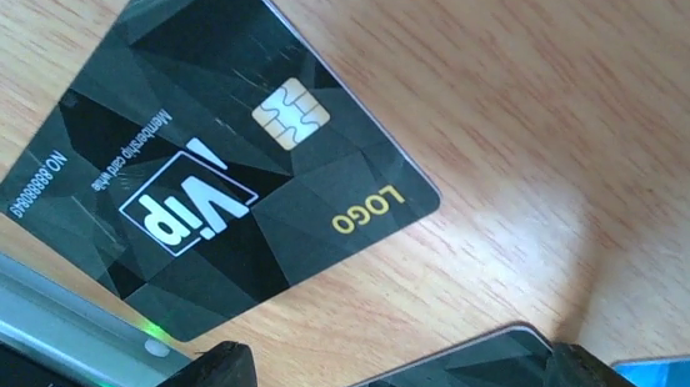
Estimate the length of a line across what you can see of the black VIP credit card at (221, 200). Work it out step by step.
Actual size: about 5.4 cm
Opposite edges: (91, 57), (296, 283)
Size in pixels = sqrt((296 - 91)^2 + (283 - 57)^2) = 305 px
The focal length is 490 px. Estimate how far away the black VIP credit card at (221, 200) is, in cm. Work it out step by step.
Distance = focal length * actual size / size in pixels = 490 * 5.4 / 305 = 8.7 cm
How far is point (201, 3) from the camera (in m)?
0.068
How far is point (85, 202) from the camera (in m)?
0.099
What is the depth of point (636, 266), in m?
0.080
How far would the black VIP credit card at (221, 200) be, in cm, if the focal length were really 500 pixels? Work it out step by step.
Distance = focal length * actual size / size in pixels = 500 * 5.4 / 305 = 8.9 cm
